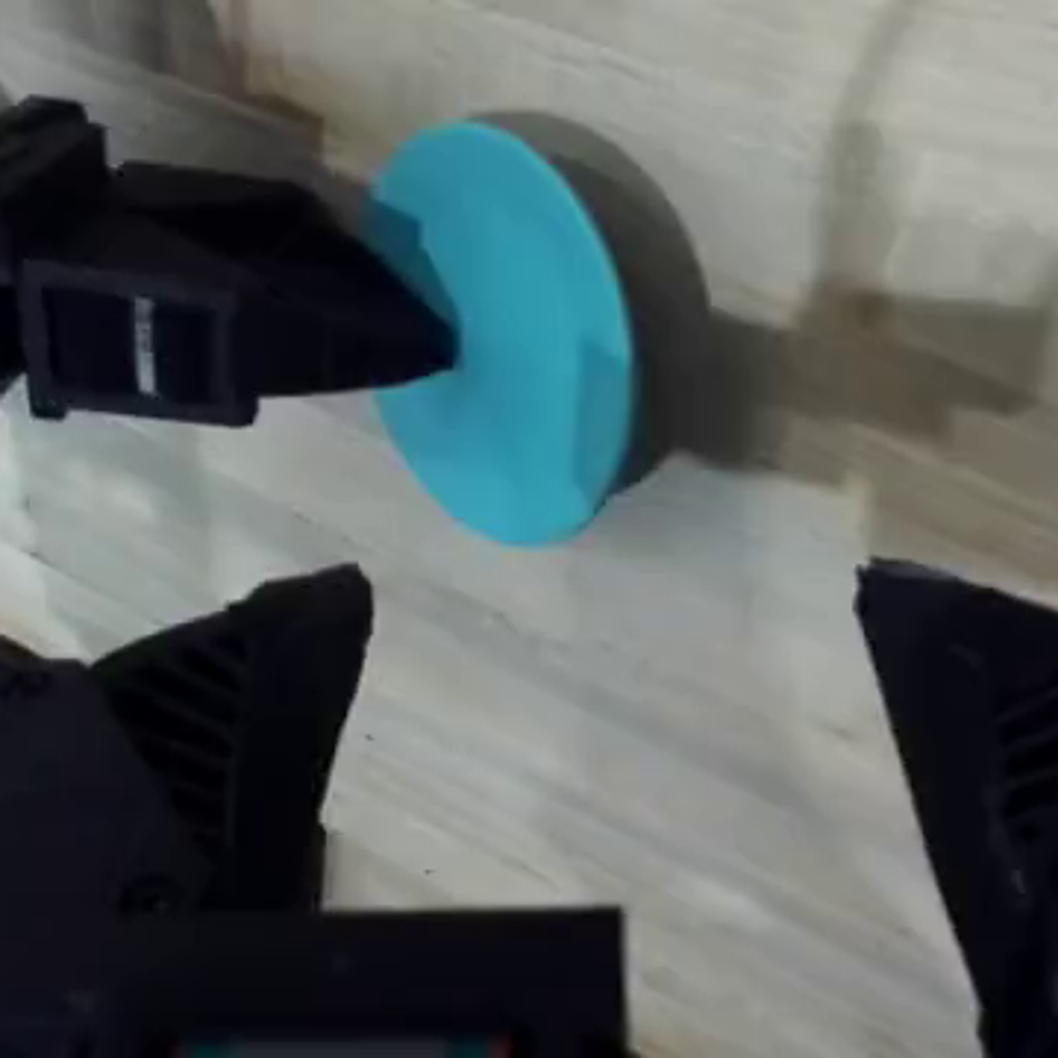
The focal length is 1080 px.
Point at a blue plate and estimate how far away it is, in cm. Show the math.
Location: (512, 427)
Edges: (490, 128), (518, 541)
Apparent size = sqrt((518 - 490)^2 + (541 - 128)^2) = 414 px
Real size: about 11.5 cm
Depth = focal length * real size / apparent size = 1080 * 11.5 / 414 = 30.0 cm
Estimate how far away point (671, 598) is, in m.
0.329
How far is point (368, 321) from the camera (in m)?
0.284
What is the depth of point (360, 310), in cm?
28.5
